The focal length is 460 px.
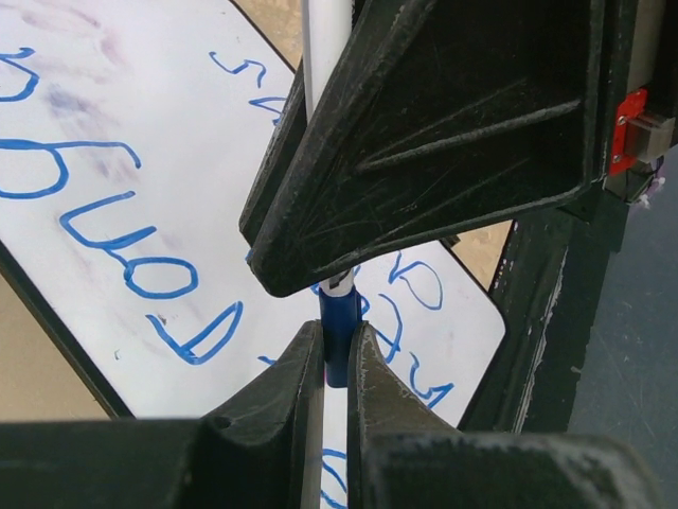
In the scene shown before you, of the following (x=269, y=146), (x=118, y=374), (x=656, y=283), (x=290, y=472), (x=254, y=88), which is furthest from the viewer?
(x=656, y=283)

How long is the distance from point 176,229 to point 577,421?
1.282 feet

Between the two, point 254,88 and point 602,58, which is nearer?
point 602,58

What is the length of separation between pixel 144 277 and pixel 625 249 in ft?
1.597

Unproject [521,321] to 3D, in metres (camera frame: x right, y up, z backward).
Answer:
(0.178, -0.065, -0.432)

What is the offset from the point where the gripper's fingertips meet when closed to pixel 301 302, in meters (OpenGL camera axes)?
(-0.022, -0.002, -0.116)

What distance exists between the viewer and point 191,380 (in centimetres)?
20.0

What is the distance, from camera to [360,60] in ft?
0.274

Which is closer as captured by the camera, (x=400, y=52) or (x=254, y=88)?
(x=400, y=52)

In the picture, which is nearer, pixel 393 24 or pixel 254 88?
pixel 393 24

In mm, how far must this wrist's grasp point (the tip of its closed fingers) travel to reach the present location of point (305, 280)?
44

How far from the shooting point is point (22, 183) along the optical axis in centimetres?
21.0

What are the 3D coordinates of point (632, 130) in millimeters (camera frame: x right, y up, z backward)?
(63, 27, -94)

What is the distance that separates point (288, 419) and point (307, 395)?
0.65 inches

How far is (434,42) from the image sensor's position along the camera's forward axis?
0.086m

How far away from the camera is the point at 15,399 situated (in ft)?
1.084

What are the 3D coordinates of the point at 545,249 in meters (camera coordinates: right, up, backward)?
(0.214, 0.005, -0.461)

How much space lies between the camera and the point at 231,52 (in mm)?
381

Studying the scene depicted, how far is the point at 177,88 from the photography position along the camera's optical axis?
0.312 metres

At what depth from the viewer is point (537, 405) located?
407 millimetres

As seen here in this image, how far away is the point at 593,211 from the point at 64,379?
524 mm

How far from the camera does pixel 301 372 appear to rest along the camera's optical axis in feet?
0.324

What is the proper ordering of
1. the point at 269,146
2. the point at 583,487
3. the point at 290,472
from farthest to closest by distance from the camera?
the point at 269,146 > the point at 290,472 > the point at 583,487

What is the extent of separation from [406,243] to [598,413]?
0.417 meters

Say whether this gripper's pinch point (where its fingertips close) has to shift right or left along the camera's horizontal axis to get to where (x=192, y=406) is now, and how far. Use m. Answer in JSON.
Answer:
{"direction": "left", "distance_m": 0.062}

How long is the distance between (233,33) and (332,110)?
0.367 meters

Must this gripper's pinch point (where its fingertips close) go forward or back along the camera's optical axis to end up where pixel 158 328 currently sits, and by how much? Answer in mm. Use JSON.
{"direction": "forward", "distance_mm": 58}
